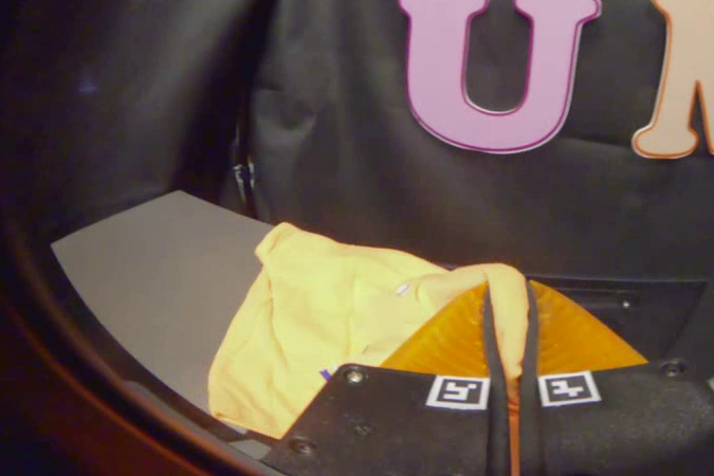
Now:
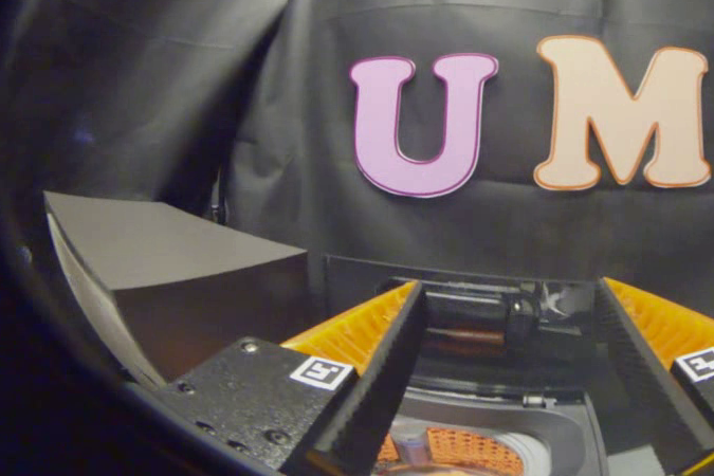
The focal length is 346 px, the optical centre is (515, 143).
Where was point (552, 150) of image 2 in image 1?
[656, 114]
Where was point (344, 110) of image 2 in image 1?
[391, 45]
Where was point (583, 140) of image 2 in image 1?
[688, 104]
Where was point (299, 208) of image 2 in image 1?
[338, 161]
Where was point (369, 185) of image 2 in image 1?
[427, 136]
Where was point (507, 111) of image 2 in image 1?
[602, 62]
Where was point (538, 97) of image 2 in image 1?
[642, 51]
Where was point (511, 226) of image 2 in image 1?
[593, 191]
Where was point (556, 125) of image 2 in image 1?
[664, 86]
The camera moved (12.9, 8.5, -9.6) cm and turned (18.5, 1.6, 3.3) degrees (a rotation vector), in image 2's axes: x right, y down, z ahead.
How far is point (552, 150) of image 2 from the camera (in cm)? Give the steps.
In image 1: (656, 114)
Lens distortion: too large to triangulate
Estimated depth: about 57.9 cm
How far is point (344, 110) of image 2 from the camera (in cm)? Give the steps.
In image 1: (391, 45)
Lens distortion: too large to triangulate
Estimated depth: about 65.2 cm
